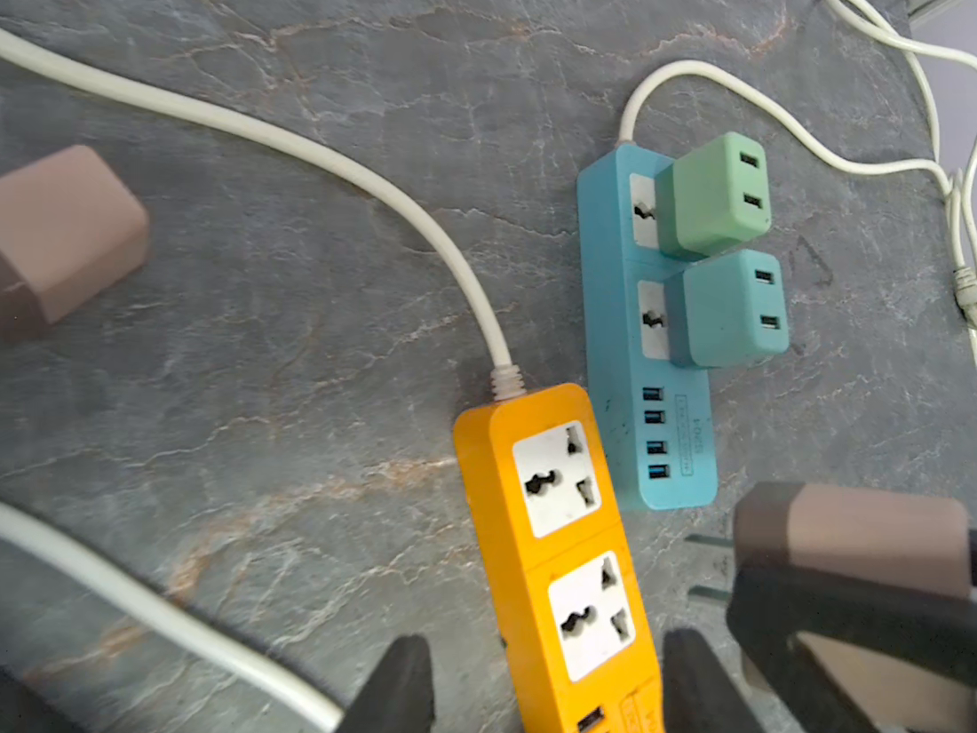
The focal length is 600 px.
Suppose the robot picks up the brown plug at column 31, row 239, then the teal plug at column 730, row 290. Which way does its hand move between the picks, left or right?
right
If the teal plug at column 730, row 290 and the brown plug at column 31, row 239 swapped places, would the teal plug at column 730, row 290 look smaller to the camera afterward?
no
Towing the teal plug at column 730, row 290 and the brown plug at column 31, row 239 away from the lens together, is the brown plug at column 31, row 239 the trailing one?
yes
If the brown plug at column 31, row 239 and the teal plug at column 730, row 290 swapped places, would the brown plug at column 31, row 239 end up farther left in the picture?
no
